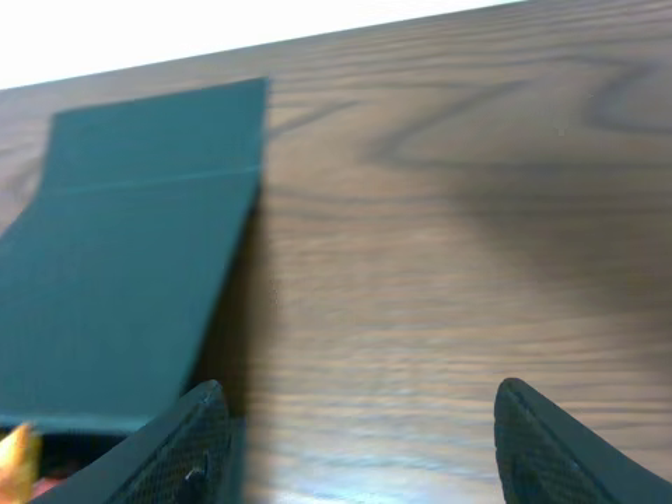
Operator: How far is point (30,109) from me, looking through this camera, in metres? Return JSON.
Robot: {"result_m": 0.410}
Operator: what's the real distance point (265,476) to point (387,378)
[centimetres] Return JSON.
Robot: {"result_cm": 9.3}
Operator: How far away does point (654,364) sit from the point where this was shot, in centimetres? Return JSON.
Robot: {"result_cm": 23.1}
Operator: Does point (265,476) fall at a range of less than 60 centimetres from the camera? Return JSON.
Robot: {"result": true}
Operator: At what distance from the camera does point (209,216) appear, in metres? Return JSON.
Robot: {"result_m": 0.302}
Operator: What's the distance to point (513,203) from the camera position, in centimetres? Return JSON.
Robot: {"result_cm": 27.4}
